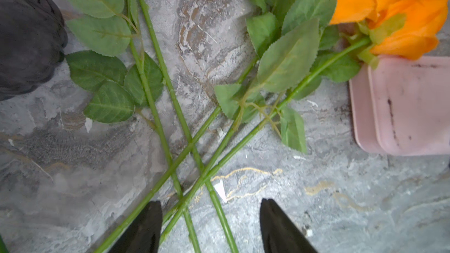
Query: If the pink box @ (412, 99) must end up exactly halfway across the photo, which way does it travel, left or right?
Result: left
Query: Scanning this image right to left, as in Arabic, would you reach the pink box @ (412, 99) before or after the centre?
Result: before
